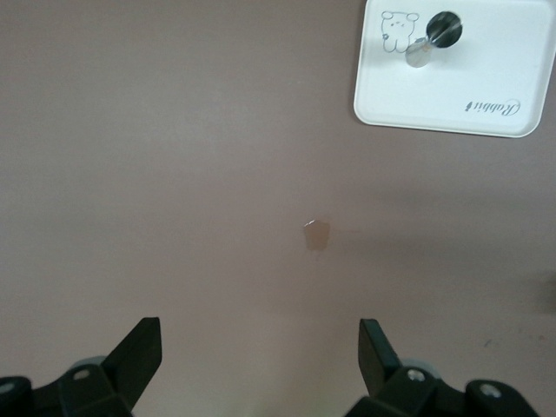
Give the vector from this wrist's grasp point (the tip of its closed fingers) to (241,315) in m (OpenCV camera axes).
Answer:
(-0.067, 0.144, 0.505)

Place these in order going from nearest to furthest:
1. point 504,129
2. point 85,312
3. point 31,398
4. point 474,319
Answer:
point 31,398
point 504,129
point 474,319
point 85,312

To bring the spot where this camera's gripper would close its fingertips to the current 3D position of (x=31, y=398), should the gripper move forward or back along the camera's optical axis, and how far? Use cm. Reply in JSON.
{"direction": "back", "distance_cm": 6.4}

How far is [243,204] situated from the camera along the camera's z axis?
24.79 inches

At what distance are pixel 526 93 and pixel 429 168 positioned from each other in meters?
0.19

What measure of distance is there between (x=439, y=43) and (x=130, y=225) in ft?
1.97

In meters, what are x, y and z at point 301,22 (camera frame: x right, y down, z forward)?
(0.034, -0.322, 0.567)

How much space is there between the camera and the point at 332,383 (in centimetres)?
67.9

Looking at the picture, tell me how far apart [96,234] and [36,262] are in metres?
0.15

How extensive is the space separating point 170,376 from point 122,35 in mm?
673

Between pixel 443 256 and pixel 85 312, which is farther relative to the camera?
pixel 85 312

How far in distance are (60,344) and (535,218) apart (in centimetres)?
97.0

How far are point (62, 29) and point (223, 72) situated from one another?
303 millimetres

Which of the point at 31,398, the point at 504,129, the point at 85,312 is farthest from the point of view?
the point at 85,312

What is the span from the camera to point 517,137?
1.869 ft

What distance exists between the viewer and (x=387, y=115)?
579mm

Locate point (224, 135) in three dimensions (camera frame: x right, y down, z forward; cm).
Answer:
(-10.2, -13.8, 61.0)

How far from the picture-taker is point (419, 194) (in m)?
0.60

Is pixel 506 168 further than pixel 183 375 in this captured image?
No

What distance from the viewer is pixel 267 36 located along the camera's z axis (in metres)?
0.57

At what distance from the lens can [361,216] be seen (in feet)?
2.02

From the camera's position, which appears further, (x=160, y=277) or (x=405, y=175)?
(x=160, y=277)

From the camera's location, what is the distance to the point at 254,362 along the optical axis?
0.69 metres

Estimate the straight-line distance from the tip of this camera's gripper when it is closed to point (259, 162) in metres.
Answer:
0.47

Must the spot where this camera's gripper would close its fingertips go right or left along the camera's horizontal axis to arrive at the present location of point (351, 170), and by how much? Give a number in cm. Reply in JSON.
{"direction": "right", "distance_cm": 13.7}

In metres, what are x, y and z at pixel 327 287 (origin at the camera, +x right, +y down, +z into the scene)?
(0.089, 0.145, 0.645)

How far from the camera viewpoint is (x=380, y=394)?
0.312 feet
